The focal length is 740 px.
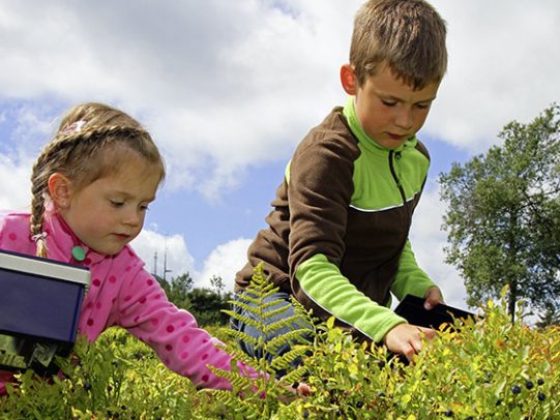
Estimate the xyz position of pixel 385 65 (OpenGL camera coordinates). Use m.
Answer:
(0.51, 0.70, -3.61)

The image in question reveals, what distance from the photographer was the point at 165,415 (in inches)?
87.2

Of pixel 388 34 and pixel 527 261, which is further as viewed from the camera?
pixel 527 261

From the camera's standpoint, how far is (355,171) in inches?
150

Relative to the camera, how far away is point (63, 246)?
322cm

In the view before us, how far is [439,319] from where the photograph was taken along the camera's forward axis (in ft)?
12.1

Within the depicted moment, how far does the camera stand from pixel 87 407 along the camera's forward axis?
2175 millimetres

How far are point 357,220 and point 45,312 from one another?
1925 millimetres

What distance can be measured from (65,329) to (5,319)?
0.19 meters

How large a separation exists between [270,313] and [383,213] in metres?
1.97

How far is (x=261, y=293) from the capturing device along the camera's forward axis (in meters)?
2.07

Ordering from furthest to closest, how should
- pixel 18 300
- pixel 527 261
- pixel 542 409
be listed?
pixel 527 261 → pixel 18 300 → pixel 542 409

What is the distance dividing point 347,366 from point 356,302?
50.7 inches

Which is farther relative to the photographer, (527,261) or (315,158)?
(527,261)

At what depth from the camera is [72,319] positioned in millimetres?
2373

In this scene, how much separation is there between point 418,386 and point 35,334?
1266 mm

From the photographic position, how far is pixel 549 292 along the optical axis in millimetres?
40823

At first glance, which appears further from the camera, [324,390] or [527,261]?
[527,261]

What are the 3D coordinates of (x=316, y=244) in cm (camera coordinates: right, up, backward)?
(16, -16, -340)

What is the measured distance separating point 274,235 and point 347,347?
85.0 inches

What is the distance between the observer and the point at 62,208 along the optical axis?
3.23 meters

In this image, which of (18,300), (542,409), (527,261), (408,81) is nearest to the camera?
(542,409)

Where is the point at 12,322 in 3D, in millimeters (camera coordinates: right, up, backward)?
(-849, -357, -2354)
